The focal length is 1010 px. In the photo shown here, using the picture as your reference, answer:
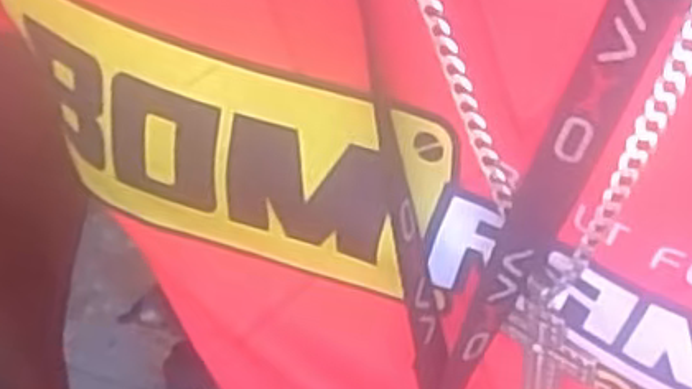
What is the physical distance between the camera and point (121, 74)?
27.4 cm

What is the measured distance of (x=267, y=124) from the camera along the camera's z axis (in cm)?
26.1

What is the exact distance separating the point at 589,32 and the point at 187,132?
0.116 metres

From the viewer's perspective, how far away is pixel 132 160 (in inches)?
11.52

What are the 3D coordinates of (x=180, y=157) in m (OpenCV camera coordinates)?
(-0.044, -0.010, 0.281)

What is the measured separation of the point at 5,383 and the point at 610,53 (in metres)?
0.250

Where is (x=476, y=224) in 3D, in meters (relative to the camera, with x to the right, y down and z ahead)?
(0.033, 0.008, 0.253)

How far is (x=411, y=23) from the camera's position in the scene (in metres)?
0.231

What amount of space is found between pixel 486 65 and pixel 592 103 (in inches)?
1.04

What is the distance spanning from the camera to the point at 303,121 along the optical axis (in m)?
0.256

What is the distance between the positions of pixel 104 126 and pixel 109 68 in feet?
0.076

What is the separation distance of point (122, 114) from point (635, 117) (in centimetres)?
14.2

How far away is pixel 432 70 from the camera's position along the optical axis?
0.234m

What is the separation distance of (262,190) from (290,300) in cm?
4.4

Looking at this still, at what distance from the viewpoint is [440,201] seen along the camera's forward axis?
10.07 inches

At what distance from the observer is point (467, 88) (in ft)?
0.759

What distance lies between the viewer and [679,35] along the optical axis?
19.7 centimetres

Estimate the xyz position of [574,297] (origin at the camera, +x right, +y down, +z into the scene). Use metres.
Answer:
(0.056, 0.025, 0.242)
